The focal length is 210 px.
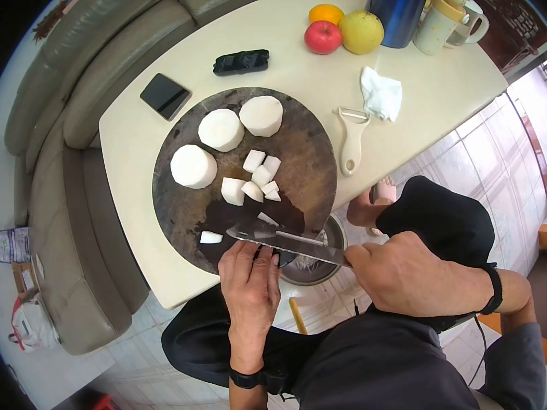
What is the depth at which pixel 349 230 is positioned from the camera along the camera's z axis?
2.496 feet

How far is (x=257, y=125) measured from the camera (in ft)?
0.876

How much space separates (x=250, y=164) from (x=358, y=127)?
0.186m

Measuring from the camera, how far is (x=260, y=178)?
0.281 m

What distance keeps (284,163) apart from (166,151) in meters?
0.218

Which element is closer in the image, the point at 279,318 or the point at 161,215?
the point at 161,215

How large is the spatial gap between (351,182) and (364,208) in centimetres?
26.6

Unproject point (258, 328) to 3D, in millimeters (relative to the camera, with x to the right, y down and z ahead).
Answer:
(-23, 159, 240)

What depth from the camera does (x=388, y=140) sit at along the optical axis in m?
0.314

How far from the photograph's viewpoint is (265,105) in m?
0.267

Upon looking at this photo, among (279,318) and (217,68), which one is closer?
(217,68)

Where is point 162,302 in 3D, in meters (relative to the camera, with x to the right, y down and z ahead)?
(-0.244, 0.205, 0.373)

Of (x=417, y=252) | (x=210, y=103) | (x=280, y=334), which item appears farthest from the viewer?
(x=280, y=334)

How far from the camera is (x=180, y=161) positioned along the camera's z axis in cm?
28.8

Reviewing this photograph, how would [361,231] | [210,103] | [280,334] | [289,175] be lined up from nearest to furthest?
[289,175], [210,103], [280,334], [361,231]

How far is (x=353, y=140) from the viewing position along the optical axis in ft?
1.022

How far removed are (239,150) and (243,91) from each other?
0.110 meters

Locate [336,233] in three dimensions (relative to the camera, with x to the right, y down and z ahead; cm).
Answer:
(22.3, 10.0, 72.0)

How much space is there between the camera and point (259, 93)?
1.034ft

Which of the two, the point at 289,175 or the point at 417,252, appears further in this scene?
the point at 289,175

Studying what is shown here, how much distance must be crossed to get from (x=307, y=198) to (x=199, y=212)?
0.552 feet

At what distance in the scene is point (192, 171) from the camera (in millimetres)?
286

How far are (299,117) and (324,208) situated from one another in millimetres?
145
